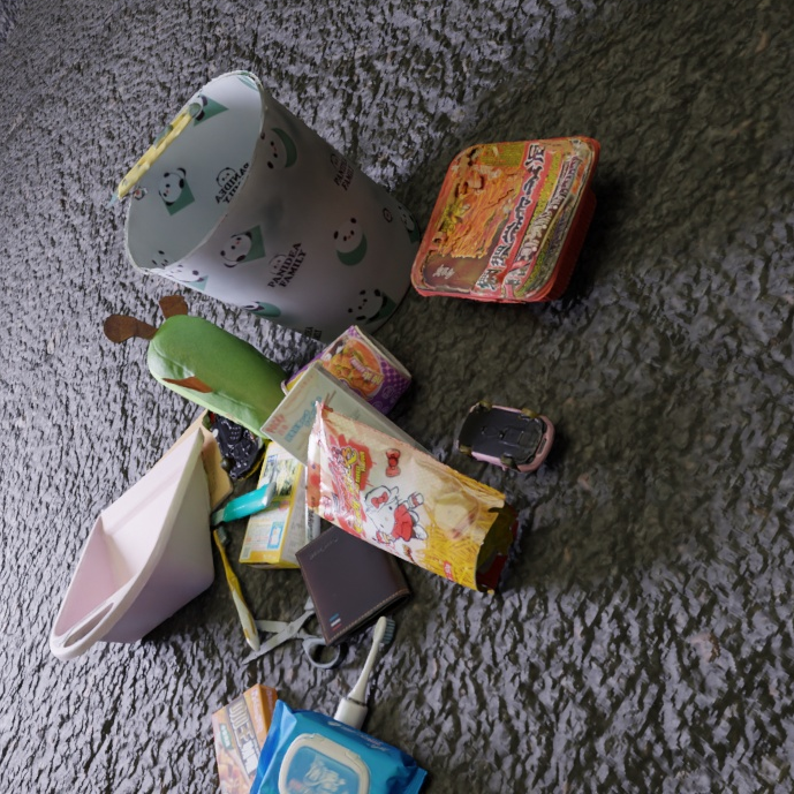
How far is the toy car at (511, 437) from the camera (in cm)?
94.4
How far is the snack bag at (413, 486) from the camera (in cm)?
93.7
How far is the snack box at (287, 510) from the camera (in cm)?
113.3
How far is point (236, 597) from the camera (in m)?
1.15
